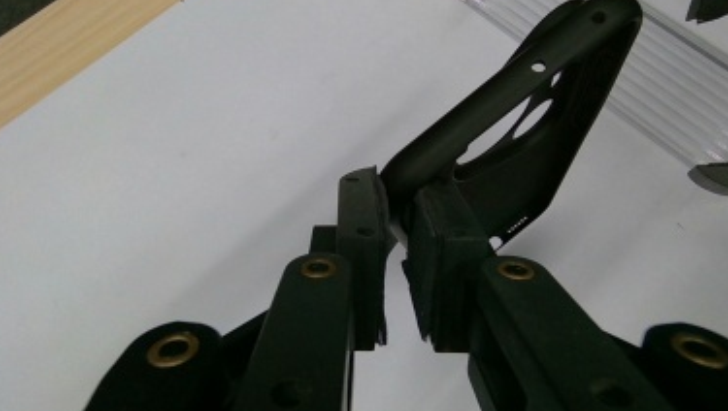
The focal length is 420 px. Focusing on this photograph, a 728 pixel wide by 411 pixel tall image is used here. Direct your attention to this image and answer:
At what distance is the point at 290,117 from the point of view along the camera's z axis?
0.300 meters

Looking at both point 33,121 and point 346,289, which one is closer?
point 346,289

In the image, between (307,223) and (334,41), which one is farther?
(334,41)

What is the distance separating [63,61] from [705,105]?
49.1 centimetres

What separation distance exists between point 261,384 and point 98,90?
33.4cm

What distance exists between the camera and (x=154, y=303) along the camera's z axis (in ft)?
0.857

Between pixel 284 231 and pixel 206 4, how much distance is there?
198 mm

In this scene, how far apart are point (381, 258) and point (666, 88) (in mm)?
317

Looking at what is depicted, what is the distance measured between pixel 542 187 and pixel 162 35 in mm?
306

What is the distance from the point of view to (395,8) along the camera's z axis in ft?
1.069

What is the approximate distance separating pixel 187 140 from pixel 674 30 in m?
0.367

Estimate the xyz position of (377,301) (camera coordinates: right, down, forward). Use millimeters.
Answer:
(3, 19, 83)

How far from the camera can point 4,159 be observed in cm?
29.4

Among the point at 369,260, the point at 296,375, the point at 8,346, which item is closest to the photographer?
the point at 296,375

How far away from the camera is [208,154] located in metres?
0.292

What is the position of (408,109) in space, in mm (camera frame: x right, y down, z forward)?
(32, -68, 299)

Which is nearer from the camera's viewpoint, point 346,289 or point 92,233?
point 346,289

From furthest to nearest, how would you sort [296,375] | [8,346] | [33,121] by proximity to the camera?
[33,121]
[8,346]
[296,375]

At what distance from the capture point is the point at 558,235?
0.269m

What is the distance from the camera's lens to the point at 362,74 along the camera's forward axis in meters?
0.309

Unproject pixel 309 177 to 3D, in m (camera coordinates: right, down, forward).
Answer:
(-0.037, -0.019, 0.285)

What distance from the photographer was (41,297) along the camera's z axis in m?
0.264

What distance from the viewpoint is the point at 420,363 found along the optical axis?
0.248 meters
